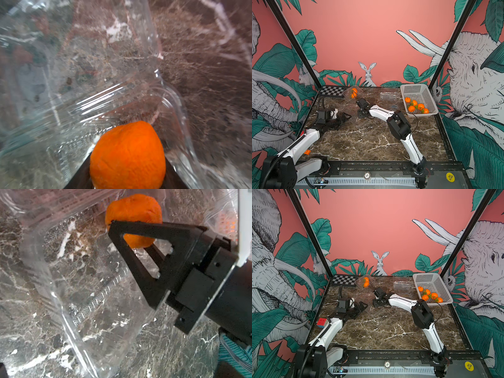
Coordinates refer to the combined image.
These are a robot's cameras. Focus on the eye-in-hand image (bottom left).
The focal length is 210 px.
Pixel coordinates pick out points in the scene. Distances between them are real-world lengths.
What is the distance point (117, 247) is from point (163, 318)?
241mm

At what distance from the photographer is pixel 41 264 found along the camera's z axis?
183 mm

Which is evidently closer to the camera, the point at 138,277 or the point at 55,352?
the point at 138,277

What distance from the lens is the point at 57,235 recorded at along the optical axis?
0.19m

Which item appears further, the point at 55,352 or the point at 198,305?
the point at 55,352

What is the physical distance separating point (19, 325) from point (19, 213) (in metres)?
0.09

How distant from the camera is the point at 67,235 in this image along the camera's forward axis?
0.657 feet

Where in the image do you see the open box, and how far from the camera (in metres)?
(93, 319), 0.249 metres

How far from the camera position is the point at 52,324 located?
20.5 cm

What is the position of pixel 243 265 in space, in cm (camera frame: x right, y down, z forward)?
(8.2, -1.3, 15.5)

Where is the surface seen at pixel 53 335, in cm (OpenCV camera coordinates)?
(-7.1, 4.6, 20.8)

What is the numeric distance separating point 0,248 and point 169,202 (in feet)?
0.93

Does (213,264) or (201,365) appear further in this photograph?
(201,365)

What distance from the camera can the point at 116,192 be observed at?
0.25 m

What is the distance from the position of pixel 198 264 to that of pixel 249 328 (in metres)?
0.05

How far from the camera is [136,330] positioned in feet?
1.07

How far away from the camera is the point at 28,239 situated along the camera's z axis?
17.0cm

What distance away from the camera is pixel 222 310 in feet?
0.54
